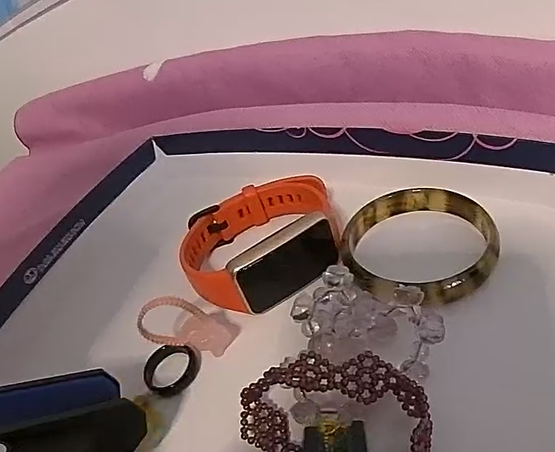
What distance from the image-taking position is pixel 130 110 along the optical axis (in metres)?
0.41

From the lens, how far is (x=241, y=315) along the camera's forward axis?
0.578ft

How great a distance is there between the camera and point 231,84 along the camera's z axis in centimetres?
34.5

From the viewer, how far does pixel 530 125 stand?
18.6cm

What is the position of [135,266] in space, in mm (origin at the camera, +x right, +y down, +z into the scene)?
(-69, 18, 223)

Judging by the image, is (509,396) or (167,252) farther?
(167,252)

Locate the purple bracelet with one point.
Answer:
(337,392)

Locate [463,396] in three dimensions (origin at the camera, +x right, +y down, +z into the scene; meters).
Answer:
(0.055, 0.049, 0.124)

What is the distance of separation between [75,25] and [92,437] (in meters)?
0.43

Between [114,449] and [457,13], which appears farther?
[457,13]

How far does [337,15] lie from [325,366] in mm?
245

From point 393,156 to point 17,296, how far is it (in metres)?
0.19

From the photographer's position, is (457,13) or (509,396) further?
(457,13)

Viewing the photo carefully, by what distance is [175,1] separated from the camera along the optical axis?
1.142ft

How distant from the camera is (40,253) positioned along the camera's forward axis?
22.2 cm

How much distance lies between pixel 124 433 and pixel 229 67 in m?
0.28

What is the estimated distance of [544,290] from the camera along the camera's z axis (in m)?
0.14

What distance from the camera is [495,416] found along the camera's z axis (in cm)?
11.6
